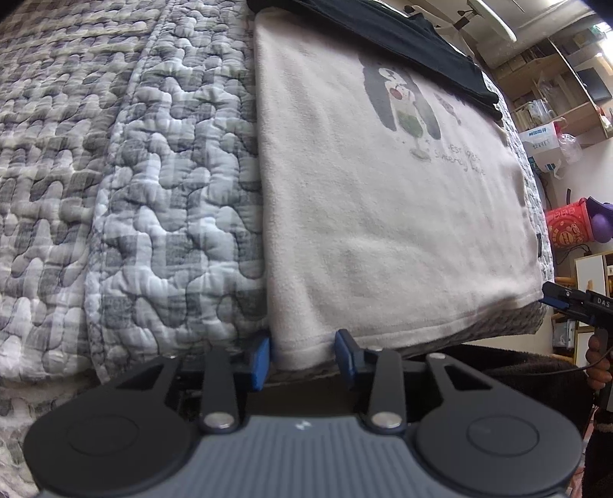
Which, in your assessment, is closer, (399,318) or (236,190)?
(236,190)

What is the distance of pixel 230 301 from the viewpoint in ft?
0.474

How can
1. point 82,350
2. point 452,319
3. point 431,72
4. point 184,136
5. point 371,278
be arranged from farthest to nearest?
1. point 431,72
2. point 452,319
3. point 371,278
4. point 184,136
5. point 82,350

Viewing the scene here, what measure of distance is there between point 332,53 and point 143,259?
0.227m

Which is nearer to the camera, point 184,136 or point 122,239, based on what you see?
point 122,239

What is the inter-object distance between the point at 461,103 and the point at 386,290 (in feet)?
0.977

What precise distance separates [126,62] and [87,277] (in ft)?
0.554

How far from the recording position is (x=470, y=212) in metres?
0.246

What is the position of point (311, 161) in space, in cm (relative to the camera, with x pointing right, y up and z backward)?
(0.6, 6.8, -17.0)

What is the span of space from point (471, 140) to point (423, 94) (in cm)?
8.2

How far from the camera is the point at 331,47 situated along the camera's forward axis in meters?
0.203

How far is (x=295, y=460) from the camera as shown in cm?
4.9

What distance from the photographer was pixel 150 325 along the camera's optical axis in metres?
0.127

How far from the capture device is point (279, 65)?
0.558 ft

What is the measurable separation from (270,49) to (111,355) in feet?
0.752

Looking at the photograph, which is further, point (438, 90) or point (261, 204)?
point (438, 90)

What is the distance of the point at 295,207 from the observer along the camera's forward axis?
0.524 ft

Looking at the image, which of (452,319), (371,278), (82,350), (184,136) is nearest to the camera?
(82,350)

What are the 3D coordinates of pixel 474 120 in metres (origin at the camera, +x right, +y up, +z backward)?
(0.228, 0.198, -0.291)

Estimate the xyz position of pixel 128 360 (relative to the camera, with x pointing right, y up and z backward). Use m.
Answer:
(-0.089, -0.047, -0.122)

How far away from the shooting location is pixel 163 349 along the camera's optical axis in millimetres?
129

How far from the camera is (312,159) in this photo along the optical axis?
17.0 centimetres

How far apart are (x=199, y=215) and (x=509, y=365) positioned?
1.376ft
